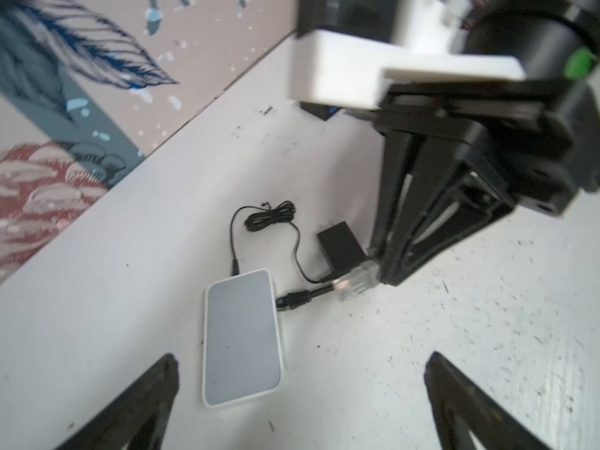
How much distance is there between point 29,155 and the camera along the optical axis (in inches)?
14.60

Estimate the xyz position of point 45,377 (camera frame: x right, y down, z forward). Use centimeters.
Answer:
(-26.7, 14.9, 26.8)

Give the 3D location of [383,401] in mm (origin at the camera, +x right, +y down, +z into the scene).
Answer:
(66, 129, 201)

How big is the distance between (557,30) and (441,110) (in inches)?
2.03

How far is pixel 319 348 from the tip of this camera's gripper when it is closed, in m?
0.15

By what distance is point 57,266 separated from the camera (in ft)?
1.16

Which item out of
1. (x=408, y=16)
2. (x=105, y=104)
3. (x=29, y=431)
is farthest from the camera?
(x=105, y=104)

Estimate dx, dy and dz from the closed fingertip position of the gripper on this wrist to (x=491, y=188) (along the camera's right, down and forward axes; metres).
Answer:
(0.096, -0.066, 0.030)

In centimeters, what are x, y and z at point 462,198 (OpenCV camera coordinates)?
(8.7, -1.3, 13.6)

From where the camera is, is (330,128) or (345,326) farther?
(330,128)

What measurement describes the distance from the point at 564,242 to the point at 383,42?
28.0 centimetres

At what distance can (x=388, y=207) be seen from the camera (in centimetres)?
14.6

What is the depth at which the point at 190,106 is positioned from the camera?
0.54 m

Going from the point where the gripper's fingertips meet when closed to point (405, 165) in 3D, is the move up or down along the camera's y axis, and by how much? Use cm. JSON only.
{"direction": "up", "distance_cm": 8.0}

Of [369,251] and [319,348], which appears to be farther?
[319,348]

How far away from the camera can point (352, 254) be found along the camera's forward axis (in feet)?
0.80

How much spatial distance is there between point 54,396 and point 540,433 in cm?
41.8

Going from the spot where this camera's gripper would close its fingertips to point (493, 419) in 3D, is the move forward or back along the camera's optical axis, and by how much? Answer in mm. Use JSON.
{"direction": "back", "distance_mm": 30}

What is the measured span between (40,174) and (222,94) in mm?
336

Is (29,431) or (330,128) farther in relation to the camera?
(330,128)

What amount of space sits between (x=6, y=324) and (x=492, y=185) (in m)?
0.52

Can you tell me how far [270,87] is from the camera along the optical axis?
0.51 metres

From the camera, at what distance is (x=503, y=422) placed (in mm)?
64

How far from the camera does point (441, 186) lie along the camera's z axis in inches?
4.60

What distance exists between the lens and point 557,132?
0.09 meters

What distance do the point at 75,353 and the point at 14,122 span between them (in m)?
0.32

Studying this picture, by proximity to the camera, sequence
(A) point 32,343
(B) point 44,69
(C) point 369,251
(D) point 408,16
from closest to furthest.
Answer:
(D) point 408,16 → (C) point 369,251 → (A) point 32,343 → (B) point 44,69
